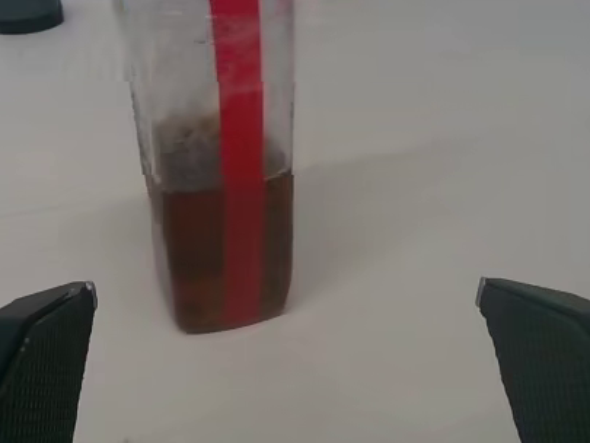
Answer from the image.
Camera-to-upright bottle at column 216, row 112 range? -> Looks like 16.0 centimeters.
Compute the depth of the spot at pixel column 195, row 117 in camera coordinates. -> It's 16.0 centimeters away.
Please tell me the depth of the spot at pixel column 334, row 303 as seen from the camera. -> 21.2 centimeters, roughly.
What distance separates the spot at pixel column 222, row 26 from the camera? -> Around 15.0 centimeters.
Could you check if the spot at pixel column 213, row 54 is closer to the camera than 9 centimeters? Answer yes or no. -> no
